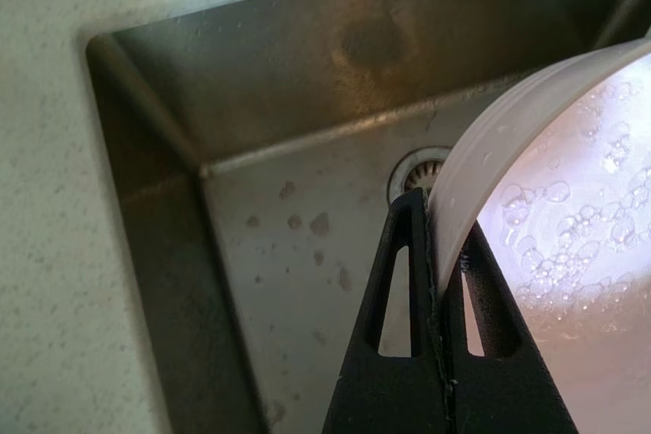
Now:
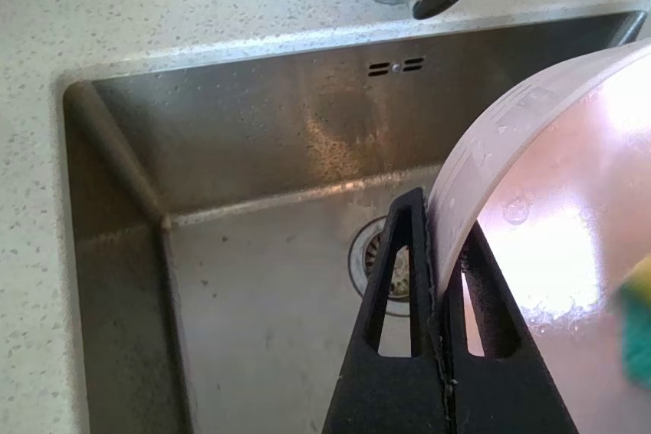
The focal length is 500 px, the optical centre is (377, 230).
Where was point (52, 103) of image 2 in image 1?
[76, 61]
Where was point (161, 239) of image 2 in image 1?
[200, 188]
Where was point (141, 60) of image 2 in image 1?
[157, 5]
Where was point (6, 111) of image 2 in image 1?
[33, 73]
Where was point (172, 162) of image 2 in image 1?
[201, 110]
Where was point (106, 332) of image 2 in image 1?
[160, 285]
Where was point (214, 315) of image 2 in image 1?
[259, 259]
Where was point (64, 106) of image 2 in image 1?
[89, 63]
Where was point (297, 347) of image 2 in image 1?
[344, 285]
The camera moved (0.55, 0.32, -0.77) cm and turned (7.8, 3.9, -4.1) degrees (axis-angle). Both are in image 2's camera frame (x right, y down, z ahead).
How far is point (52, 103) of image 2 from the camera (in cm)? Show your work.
Same point in image 1: (76, 61)
Lens distortion: small
Without the rotation = (76, 61) rotated by (-7.8, -3.9, 4.1) degrees = (52, 106)
Disparity in y = 106 − 103 = 3 px, too small to triangulate
Estimated depth ≈ 33.0 cm
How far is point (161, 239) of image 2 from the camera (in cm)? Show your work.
Same point in image 1: (200, 188)
Lens distortion: small
Without the rotation = (200, 188) rotated by (-7.8, -3.9, 4.1) degrees = (163, 242)
Disparity in y = 242 − 239 = 3 px, too small to triangulate
Estimated depth ≈ 52.7 cm
